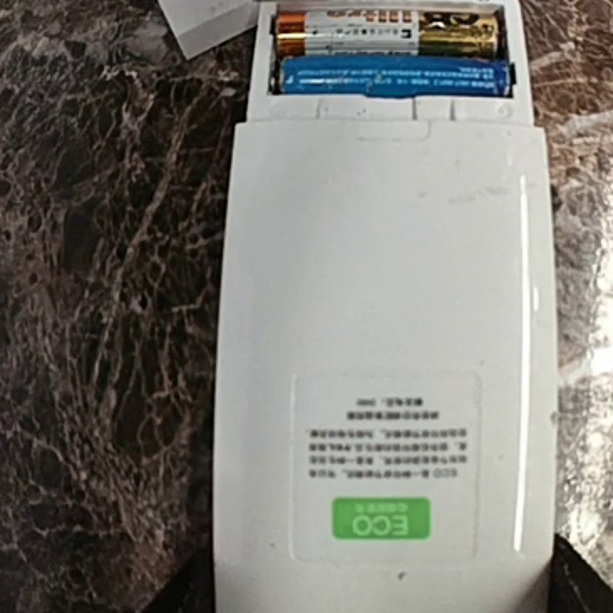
wrist-cam gripper alignment to the blue battery:
0.004m left, 0.078m up
the blue battery distance along gripper axis:
0.043m
